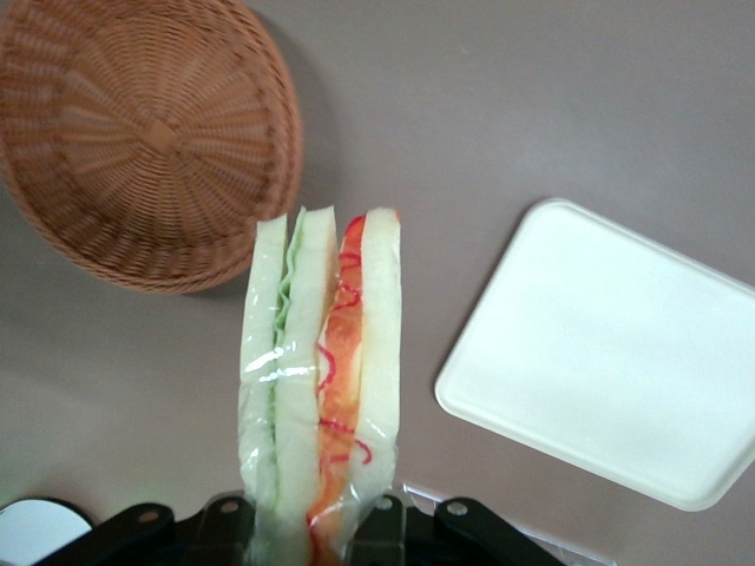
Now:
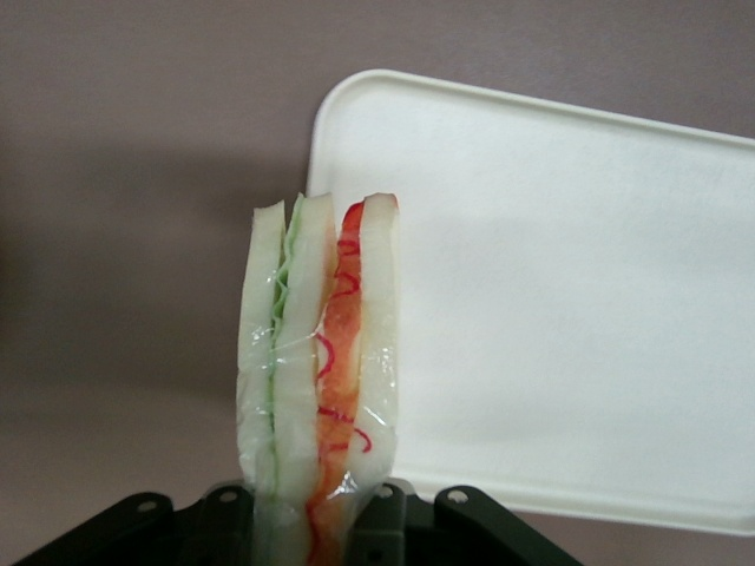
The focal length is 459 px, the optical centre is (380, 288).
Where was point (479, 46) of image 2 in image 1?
[624, 203]
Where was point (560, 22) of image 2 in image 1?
[668, 203]
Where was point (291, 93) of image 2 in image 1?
[521, 199]
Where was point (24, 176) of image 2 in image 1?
[364, 200]
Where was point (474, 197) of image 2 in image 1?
[596, 277]
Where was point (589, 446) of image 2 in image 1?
[612, 433]
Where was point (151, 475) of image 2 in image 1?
hidden
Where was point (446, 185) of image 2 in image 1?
[583, 267]
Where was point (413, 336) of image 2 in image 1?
[536, 342]
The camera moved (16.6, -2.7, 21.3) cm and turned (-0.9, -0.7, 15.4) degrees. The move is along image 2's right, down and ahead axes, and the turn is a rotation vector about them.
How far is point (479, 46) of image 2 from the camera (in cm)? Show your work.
Same point in image 1: (624, 203)
Lens distortion: small
Corrected for the turn = (624, 203) rotated by (0.9, 0.7, -15.4) degrees = (599, 132)
Shift in x = 599 − 479 = 120 px
Pixels from centre = 599 − 380 = 219 px
Depth = (focal length × move right − pixels from centre × move ahead) / shift = (459 × 16.6 − 219 × 21.3) / 120 = (7619.4 − 4664.7) / 120 = 2954.7 / 120 = 24.6 cm
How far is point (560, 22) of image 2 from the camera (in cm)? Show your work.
Same point in image 1: (668, 203)
Lens distortion: small
Corrected for the turn = (668, 203) rotated by (0.9, 0.7, -15.4) degrees = (643, 120)
Shift in y = 120 − 22 = 98 px
Pixels from centre = 120 − 288 = -168 px
Depth = (focal length × move down − pixels from centre × move ahead) / shift = (459 × (-2.7) − (-168) × 21.3) / 98 = (-1239.3 − (-3578.4)) / 98 = 2339.1 / 98 = 23.9 cm
